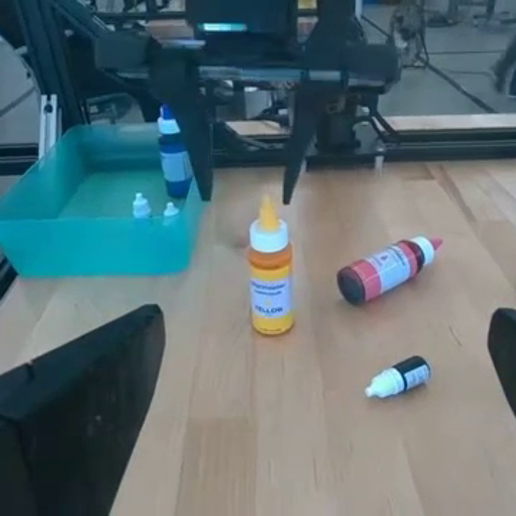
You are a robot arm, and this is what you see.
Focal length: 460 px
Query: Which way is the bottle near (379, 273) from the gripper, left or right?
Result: right
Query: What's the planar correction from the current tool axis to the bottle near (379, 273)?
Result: right 6.9 cm, down 9.9 cm
